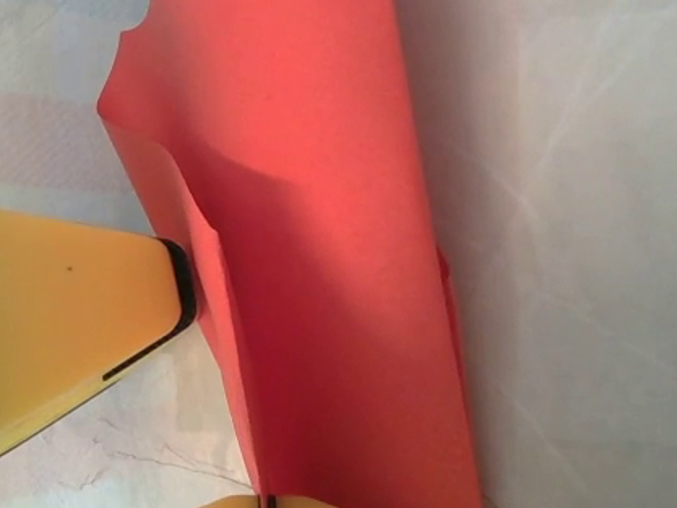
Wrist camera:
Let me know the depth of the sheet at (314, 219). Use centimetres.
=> Estimated at 8.5 centimetres.
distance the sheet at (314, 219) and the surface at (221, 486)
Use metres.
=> About 0.063 metres apart.
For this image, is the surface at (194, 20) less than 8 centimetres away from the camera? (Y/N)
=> N
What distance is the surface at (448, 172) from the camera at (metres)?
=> 0.084 metres or so.
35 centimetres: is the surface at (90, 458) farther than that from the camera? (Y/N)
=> N
